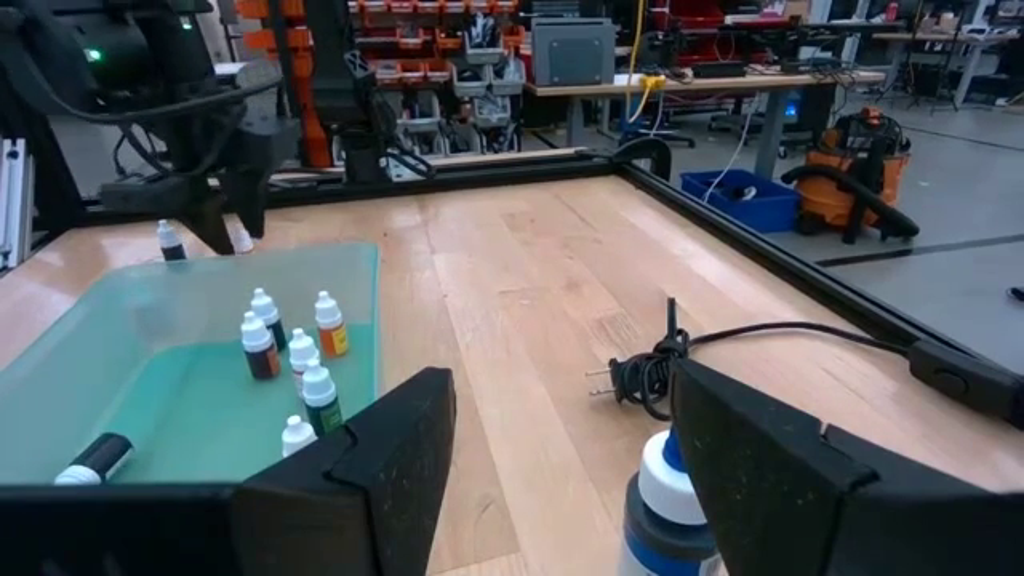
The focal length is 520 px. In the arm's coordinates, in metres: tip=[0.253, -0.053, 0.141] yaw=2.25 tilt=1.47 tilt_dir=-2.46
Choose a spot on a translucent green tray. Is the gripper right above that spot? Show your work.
Translucent green tray: pixel (133, 370)
Where the gripper would land: below the image
Error right in the image: about -0.289 m
Error up in the image: about 0.219 m
Image right, in the arm's axes = (cos(yaw), sin(yaw)) = (cos(2.25), sin(2.25)) = (-0.628, 0.778)
Image up, in the arm's axes = (-sin(yaw), cos(yaw)) = (-0.778, -0.628)
Move = error right * image right + error up * image up = -0.289 * (-0.628, 0.778) + 0.219 * (-0.778, -0.628) = (0.011, -0.362) m
Goal = tip + move = (0.253, -0.053) + (0.011, -0.362) = (0.264, -0.415) m
Distance to move = sqrt(0.011^2 + (-0.362)^2) = 0.362 m
Lined up (within 0.02 m)? 0.362 >= 0.02, so no
